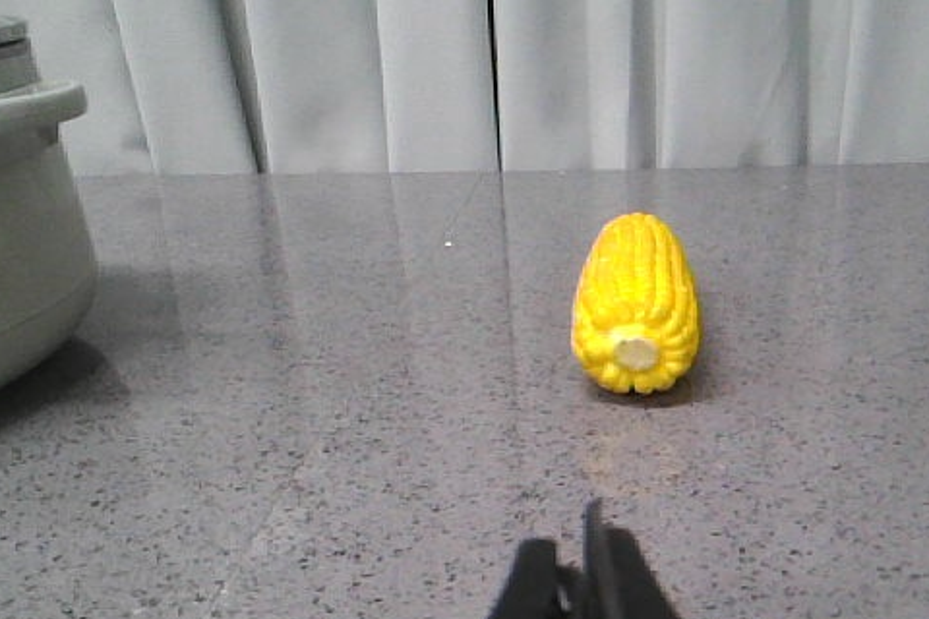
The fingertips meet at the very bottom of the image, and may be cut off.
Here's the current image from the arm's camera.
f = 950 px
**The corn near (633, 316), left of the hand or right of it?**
right

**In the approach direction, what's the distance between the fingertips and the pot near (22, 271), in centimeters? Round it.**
26 cm

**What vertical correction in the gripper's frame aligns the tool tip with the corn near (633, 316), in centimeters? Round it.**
down by 5 cm

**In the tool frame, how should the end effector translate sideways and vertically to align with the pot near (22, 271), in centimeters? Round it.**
left by 21 cm and down by 3 cm

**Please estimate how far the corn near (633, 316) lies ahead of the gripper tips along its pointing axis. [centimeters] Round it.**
25 cm

